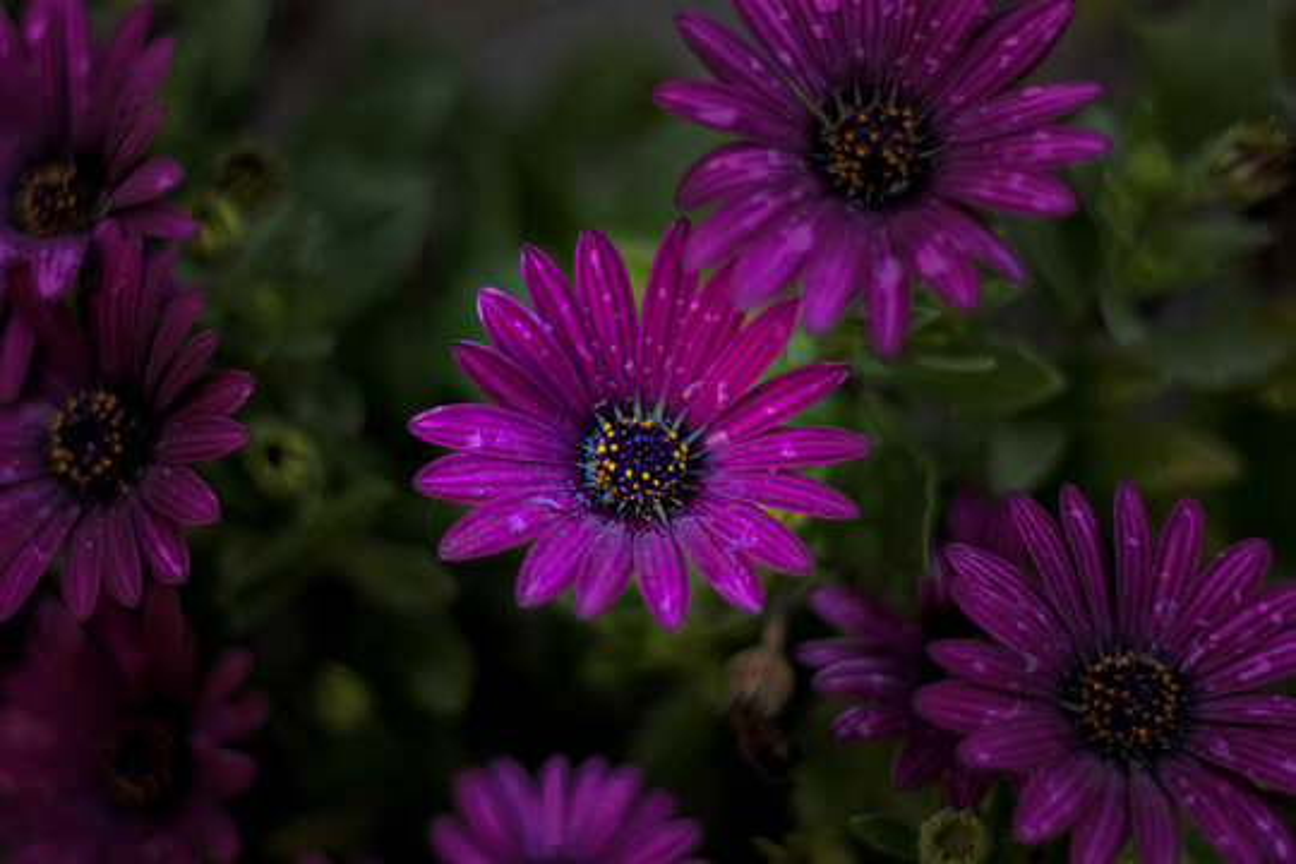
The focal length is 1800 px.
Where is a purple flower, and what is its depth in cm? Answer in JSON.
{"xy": [632, 435], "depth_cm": 24.6}
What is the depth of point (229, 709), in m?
0.235
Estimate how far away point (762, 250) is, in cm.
21.7
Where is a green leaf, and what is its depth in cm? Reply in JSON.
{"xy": [980, 380], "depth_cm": 25.4}
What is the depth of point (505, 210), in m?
0.318
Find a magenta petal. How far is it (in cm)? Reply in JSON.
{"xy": [608, 308], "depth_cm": 23.2}
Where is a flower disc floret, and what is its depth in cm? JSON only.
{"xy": [97, 445], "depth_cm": 24.1}
